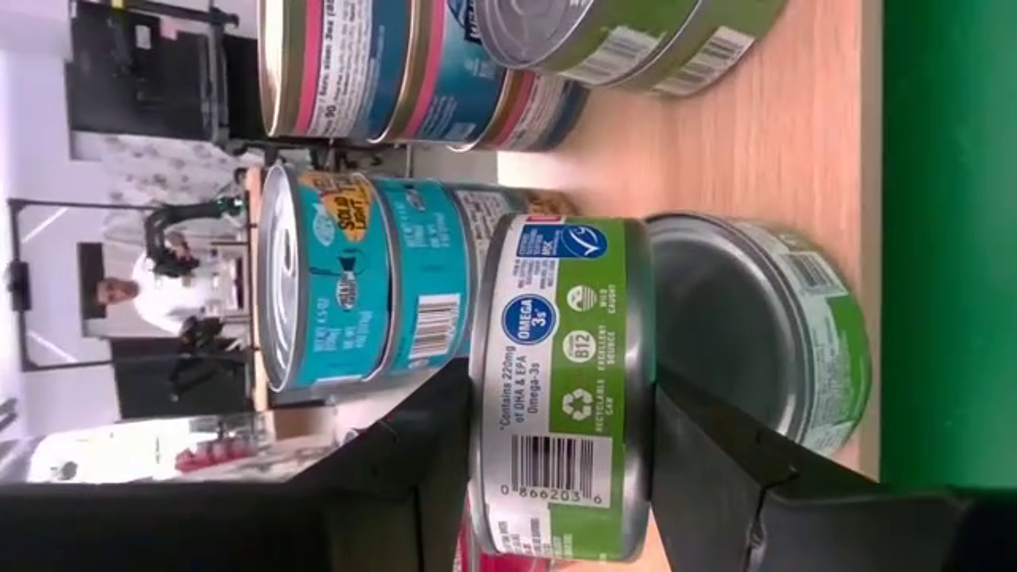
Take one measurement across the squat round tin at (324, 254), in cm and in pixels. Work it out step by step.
Physical size ≈ 7.3 cm
Endpoints: (324, 173), (324, 383)
Size in the image = 383 - 173 = 210 px
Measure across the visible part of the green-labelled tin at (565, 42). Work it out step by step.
Physical size ≈ 5.6 cm
Endpoints: (483, 42), (668, 42)
Size in the image = 668 - 483 = 185 px
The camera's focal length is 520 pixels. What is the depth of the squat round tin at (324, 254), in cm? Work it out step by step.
Distance from the camera = focal length * physical size / size in the image = 520 * 7.3 / 210 = 18.1 cm
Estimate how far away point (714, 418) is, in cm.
7.5
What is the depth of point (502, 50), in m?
0.155
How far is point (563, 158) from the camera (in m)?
0.231
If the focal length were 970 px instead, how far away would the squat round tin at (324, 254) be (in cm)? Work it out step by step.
Distance from the camera = focal length * physical size / size in the image = 970 * 7.3 / 210 = 33.7 cm
